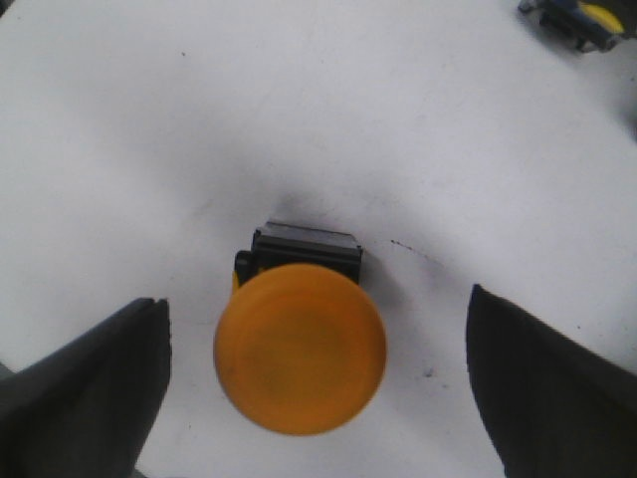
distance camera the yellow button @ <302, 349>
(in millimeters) ~105 mm
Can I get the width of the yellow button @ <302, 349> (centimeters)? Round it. ~4 cm
